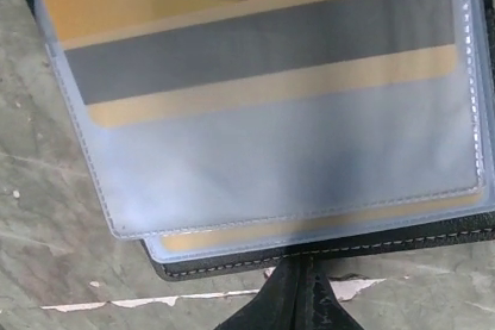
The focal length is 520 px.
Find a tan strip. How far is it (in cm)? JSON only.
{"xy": [421, 63], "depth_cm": 10.8}
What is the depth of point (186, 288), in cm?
16.3
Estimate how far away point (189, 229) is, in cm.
13.3
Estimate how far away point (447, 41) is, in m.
0.105
